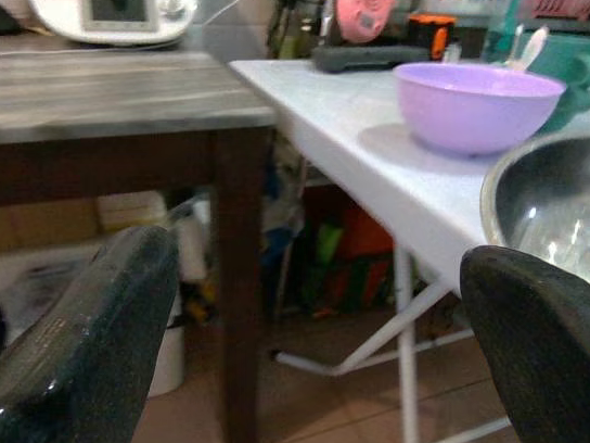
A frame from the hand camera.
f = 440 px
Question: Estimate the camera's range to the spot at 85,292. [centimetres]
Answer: ~6.9 cm

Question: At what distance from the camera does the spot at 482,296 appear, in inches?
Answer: ~3.7 in

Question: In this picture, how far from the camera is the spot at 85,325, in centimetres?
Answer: ~6.2 cm

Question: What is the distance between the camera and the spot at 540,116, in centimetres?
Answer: ~32.6 cm

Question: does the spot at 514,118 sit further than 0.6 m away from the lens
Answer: no

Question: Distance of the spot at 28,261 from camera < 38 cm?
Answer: no

